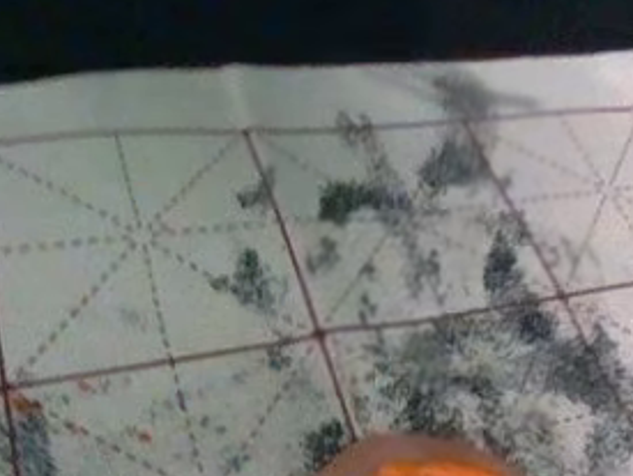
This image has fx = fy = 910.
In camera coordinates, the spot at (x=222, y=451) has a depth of 27.7 centimetres.
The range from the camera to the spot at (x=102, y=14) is 40.3 centimetres.
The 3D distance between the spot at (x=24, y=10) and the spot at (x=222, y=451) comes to 21.6 centimetres.
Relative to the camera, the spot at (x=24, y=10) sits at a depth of 39.6 centimetres.
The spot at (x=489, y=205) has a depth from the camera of 36.8 centimetres.
